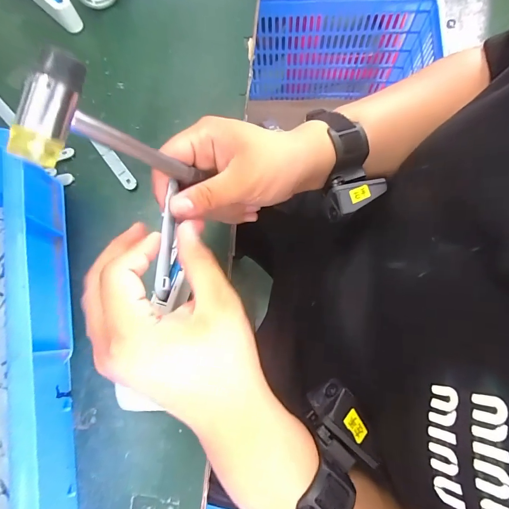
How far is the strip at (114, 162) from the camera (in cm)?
38.5
